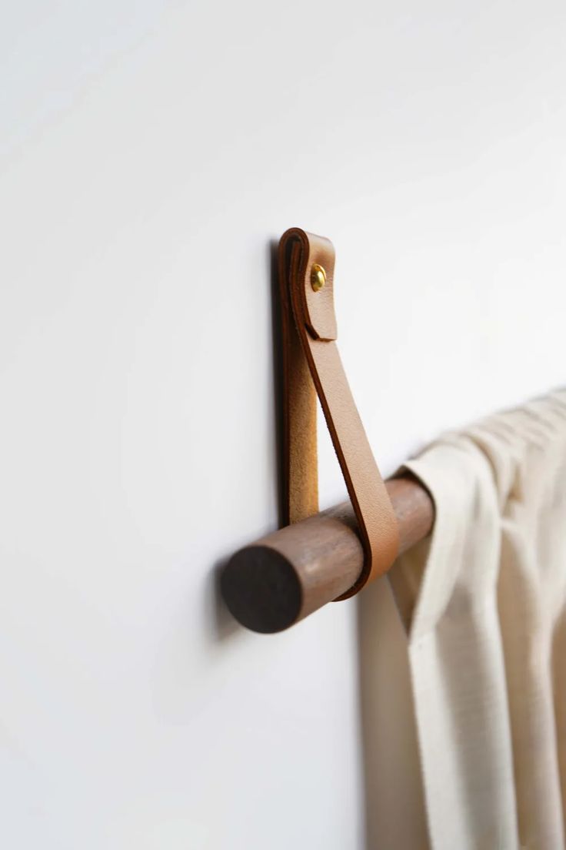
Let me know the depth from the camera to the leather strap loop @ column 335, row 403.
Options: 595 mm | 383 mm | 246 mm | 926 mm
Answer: 383 mm
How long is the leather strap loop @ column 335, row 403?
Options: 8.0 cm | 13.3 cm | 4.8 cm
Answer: 13.3 cm
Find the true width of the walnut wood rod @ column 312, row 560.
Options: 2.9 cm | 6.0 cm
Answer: 2.9 cm
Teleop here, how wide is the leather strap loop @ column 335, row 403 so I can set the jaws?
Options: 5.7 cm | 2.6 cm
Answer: 2.6 cm
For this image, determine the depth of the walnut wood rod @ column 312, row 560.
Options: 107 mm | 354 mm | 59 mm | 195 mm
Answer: 354 mm
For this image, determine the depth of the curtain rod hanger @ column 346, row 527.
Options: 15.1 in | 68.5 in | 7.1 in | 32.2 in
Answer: 15.1 in
